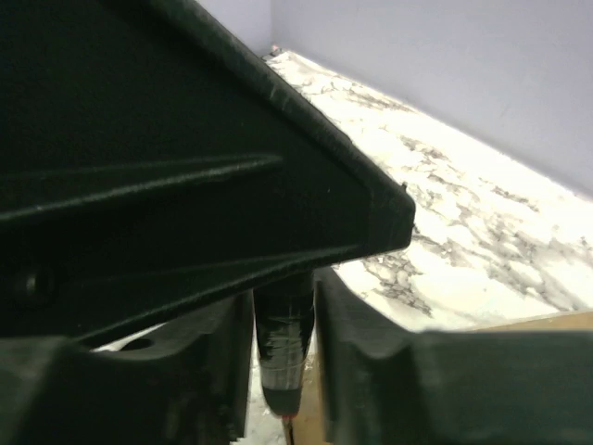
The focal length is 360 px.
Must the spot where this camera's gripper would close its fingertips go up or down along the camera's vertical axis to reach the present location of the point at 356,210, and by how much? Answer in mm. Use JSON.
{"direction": "up", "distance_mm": 22}

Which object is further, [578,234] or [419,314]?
[578,234]

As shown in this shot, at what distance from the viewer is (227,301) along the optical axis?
0.324 ft

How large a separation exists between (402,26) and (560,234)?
0.406 m

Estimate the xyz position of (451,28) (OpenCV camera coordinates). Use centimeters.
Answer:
(23.3, -30.1, 54.9)

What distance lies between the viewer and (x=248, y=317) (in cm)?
12.3

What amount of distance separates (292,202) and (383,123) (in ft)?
2.017

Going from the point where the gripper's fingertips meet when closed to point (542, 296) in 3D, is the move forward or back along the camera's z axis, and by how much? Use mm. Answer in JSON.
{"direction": "forward", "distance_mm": 290}

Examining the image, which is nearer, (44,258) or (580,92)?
(44,258)

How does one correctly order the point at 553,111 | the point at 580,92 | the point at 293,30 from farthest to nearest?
the point at 293,30, the point at 553,111, the point at 580,92

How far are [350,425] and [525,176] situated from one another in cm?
62.0

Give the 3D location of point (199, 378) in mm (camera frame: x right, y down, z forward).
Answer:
(-19, 29, 68)

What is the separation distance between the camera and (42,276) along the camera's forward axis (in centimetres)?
6.1

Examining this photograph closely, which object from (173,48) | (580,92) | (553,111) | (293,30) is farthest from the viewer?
(293,30)

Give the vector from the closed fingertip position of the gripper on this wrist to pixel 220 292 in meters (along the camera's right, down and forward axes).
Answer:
(-0.009, -0.006, -0.079)

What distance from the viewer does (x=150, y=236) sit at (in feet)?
0.209

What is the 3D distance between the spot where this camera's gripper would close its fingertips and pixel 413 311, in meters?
0.319

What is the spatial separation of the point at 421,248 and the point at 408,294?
7.3 cm

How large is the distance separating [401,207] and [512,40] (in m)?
0.568

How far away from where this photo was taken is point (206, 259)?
0.226ft

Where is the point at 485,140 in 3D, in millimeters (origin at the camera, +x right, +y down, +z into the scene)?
(318, -144, 614)

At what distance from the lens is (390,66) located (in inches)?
26.03

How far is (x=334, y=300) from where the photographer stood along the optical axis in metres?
0.100

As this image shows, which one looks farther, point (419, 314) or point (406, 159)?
point (406, 159)

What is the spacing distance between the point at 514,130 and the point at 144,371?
0.660 m

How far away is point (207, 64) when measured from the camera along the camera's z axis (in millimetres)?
54

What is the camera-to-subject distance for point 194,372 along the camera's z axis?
0.064 metres
